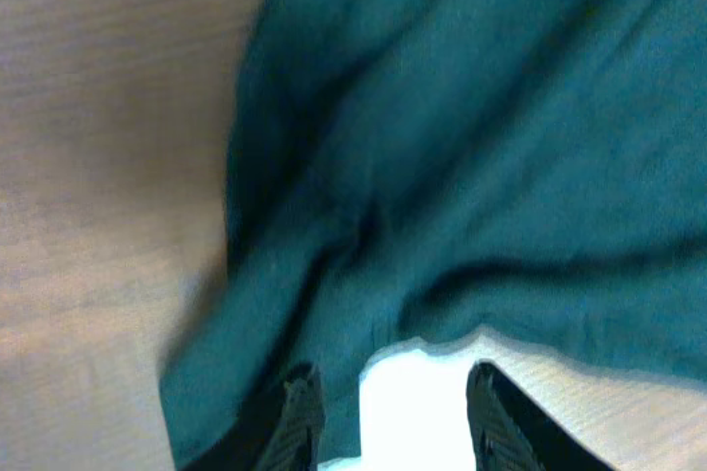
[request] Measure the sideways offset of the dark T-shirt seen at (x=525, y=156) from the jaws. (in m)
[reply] Approximately 0.059 meters right.
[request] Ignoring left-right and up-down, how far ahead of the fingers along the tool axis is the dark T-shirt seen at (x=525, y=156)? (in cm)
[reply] 12.3 centimeters ahead.
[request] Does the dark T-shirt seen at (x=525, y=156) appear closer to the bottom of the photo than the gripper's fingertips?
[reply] No.
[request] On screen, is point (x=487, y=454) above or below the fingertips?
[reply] Point (x=487, y=454) appears below the fingertips in the image.
